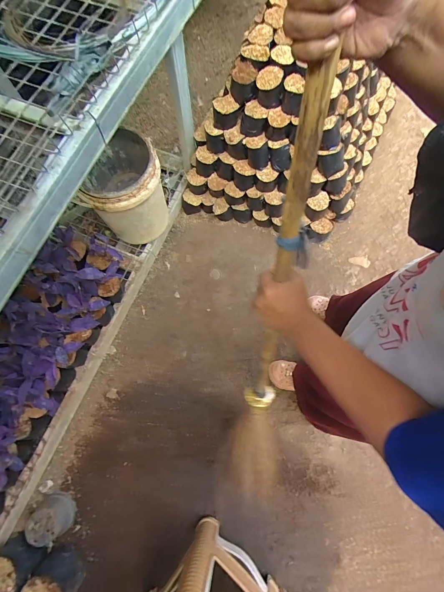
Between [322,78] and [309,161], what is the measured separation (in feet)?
0.228

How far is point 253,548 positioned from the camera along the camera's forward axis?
105.1cm

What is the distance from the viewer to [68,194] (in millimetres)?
657

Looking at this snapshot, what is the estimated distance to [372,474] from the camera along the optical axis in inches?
44.37

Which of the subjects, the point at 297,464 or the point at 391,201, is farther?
the point at 391,201

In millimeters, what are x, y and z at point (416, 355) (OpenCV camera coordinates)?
(208, 64, 311)

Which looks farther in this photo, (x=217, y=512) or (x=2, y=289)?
(x=217, y=512)

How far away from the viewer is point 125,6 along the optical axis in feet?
2.432

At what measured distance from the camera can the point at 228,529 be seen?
1.068 m

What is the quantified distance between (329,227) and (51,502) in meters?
1.561

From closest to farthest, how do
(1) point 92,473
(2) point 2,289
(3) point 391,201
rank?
(2) point 2,289, (1) point 92,473, (3) point 391,201

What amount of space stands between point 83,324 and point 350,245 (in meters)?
1.218

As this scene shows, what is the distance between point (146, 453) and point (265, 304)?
1084mm

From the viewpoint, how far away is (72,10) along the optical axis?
27.85 inches

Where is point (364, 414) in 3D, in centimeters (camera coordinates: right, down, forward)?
(16.1, 13.4, 32.9)

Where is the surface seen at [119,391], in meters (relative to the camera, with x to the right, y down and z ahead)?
(-0.446, 0.415, 1.262)

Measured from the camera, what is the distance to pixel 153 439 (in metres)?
1.213

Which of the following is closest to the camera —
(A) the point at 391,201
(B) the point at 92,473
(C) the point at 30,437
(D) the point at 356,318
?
(D) the point at 356,318

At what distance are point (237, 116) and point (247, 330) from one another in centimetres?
86.2

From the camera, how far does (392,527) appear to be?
1.055 metres

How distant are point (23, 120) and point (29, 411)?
0.912 meters

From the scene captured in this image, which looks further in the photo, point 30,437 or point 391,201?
point 391,201

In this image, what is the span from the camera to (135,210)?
106.8cm
